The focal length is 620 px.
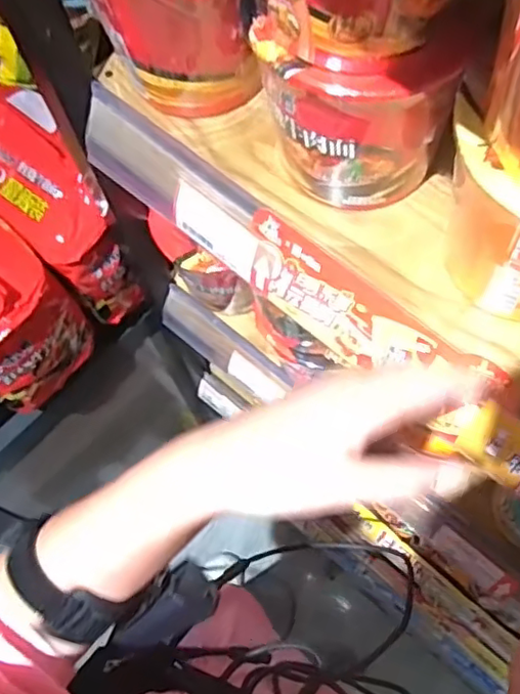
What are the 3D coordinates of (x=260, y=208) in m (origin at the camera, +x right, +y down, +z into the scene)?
(0.003, -0.083, 0.426)

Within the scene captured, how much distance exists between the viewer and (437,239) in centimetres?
42.4

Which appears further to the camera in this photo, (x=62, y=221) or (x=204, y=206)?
(x=62, y=221)

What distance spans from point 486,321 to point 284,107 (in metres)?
0.172

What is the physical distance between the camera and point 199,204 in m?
0.468

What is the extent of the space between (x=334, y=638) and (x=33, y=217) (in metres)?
1.076

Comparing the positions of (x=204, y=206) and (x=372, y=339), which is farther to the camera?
(x=204, y=206)

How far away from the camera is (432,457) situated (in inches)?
10.24

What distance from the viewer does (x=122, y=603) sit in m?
0.308

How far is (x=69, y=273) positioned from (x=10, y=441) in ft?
0.778

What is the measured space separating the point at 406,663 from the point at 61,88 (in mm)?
1153

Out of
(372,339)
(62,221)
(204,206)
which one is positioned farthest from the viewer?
(62,221)

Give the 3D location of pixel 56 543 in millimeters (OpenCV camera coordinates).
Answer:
(-100, 100, 303)

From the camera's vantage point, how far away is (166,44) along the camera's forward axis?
454 millimetres

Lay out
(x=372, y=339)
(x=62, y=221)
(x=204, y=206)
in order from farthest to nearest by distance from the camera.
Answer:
(x=62, y=221) → (x=204, y=206) → (x=372, y=339)

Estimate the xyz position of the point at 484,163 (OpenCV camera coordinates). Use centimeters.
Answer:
(10.9, -8.4, 31.2)

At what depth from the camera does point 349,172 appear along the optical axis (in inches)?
15.83

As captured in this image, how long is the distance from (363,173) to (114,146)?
20.0 cm

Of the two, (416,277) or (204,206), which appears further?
(204,206)

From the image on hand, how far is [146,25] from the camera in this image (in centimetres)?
44.0

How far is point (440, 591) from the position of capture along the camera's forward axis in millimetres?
757

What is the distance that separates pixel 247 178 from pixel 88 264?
25.8 cm

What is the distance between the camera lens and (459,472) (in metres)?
0.261
